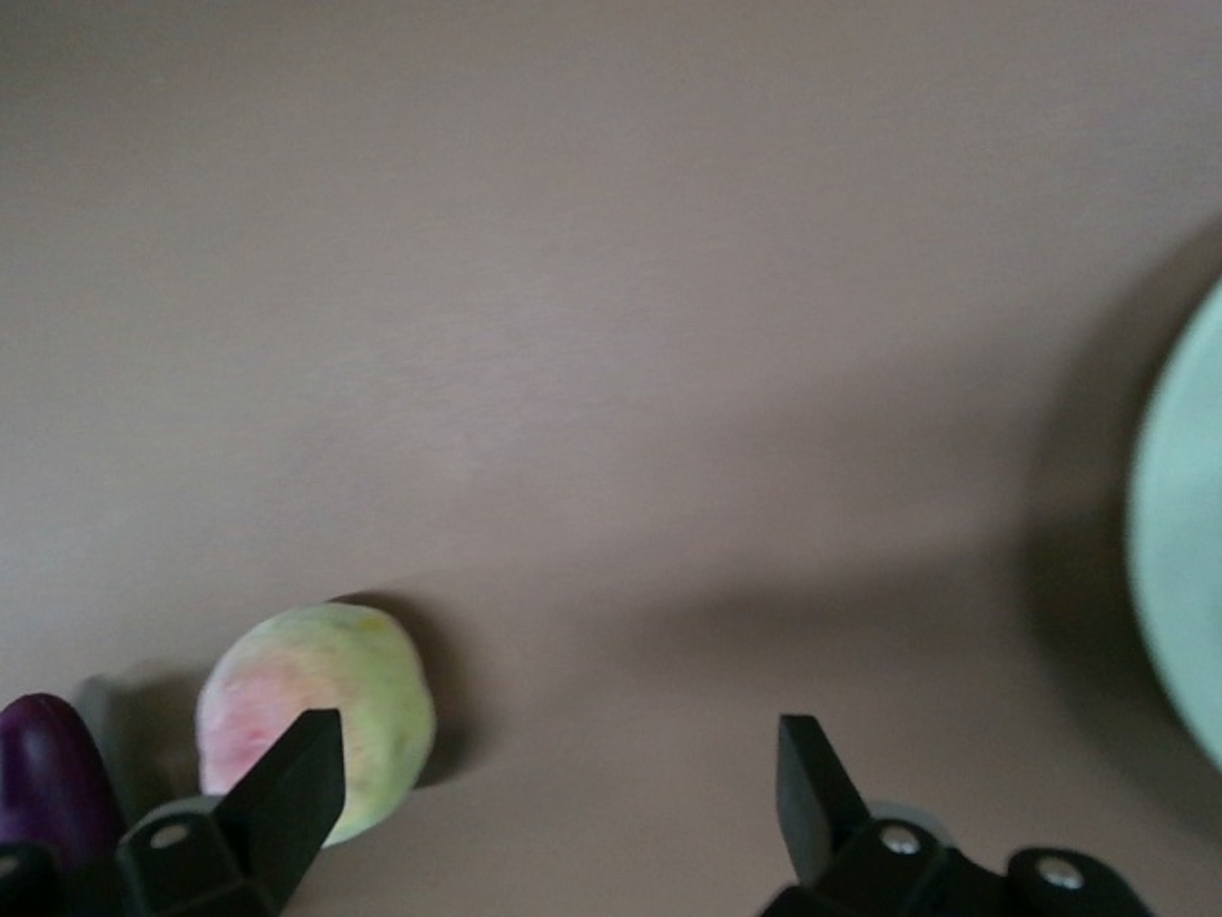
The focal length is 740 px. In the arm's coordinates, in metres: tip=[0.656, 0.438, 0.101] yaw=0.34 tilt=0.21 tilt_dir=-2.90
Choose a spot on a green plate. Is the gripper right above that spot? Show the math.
Green plate: pixel (1177, 463)
Where the gripper would land: (643, 601)
Error right in the picture ≈ 0.157 m
Error up in the picture ≈ 0.053 m
Picture right, in the arm's axes = (cos(yaw), sin(yaw)) = (cos(0.34), sin(0.34)) = (0.943, 0.333)
Picture up, in the arm's axes = (-sin(yaw), cos(yaw)) = (-0.333, 0.943)
Move = error right × picture right + error up × picture up = 0.157 × (0.943, 0.333) + 0.053 × (-0.333, 0.943) = (0.130, 0.102) m
New position = tip + move = (0.656, 0.438) + (0.130, 0.102) = (0.786, 0.540) m
Distance to move = √(0.130² + 0.102²) = 0.165 m
Lined up (within 0.02 m)? 0.165 ≥ 0.02, so no
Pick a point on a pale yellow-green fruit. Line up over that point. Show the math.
Pale yellow-green fruit: pixel (333, 654)
Where the gripper would land: (643, 601)
Error right in the picture ≈ -0.097 m
Error up in the picture ≈ -0.010 m
Picture right, in the arm's axes = (cos(yaw), sin(yaw)) = (cos(0.34), sin(0.34)) = (0.943, 0.333)
Picture up, in the arm's axes = (-sin(yaw), cos(yaw)) = (-0.333, 0.943)
Move = error right × picture right + error up × picture up = -0.097 × (0.943, 0.333) + (-0.010) × (-0.333, 0.943) = (-0.088, -0.042) m
New position = tip + move = (0.656, 0.438) + (-0.088, -0.042) = (0.568, 0.396) m
Distance to move = √((-0.088)² + (-0.042)²) = 0.098 m
Lined up before moving (within 0.02 m)? 0.098 ≥ 0.02, so no
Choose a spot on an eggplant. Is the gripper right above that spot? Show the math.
Eggplant: pixel (58, 793)
Where the gripper would land: (643, 601)
Error right in the picture ≈ -0.218 m
Error up in the picture ≈ -0.074 m
Picture right, in the arm's axes = (cos(yaw), sin(yaw)) = (cos(0.34), sin(0.34)) = (0.943, 0.333)
Picture up, in the arm's axes = (-sin(yaw), cos(yaw)) = (-0.333, 0.943)
Move = error right × picture right + error up × picture up = -0.218 × (0.943, 0.333) + (-0.074) × (-0.333, 0.943) = (-0.181, -0.142) m
New position = tip + move = (0.656, 0.438) + (-0.181, -0.142) = (0.475, 0.296) m
Distance to move = √((-0.181)² + (-0.142)²) = 0.230 m
Lined up (within 0.02 m)? 0.230 ≥ 0.02, so no
